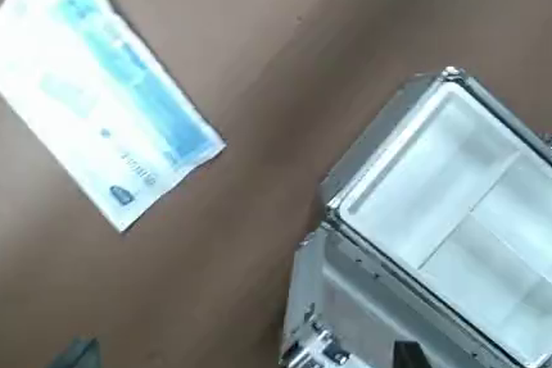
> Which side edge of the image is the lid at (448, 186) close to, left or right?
right
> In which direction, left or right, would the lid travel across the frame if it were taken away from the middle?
right
